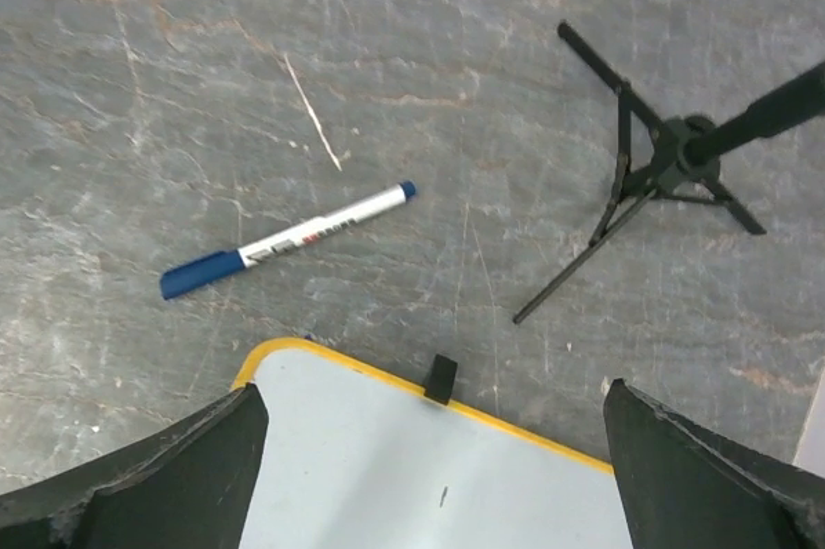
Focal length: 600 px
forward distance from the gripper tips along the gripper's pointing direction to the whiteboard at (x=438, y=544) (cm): 3.4
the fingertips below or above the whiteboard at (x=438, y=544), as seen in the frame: above
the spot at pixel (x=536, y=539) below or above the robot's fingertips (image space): below
